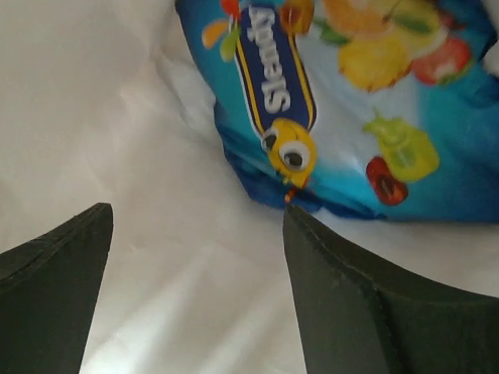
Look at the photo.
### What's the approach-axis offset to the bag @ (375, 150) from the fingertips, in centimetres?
Approx. 7.2 centimetres.

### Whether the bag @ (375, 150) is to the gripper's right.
yes

